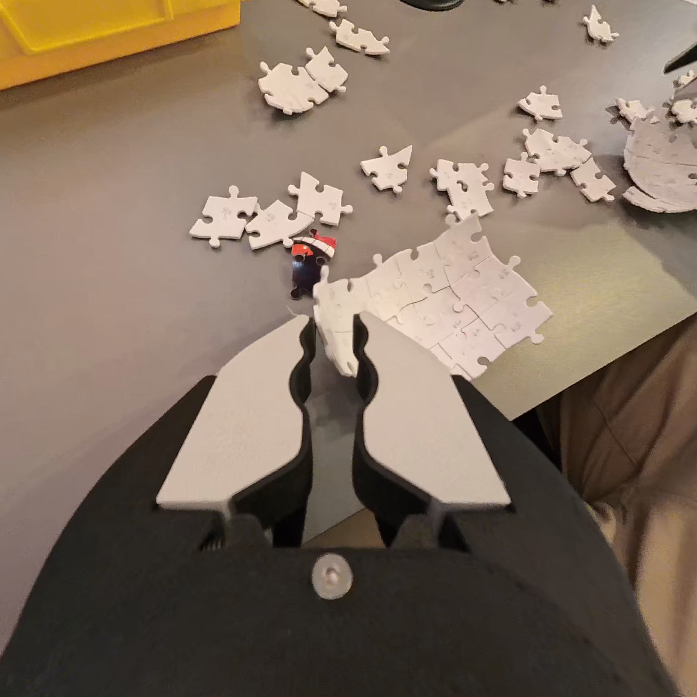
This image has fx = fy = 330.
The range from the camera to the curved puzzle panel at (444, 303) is 7.5 inches.
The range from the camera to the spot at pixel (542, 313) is 7.2 inches.
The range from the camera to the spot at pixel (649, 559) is 8.5 inches.
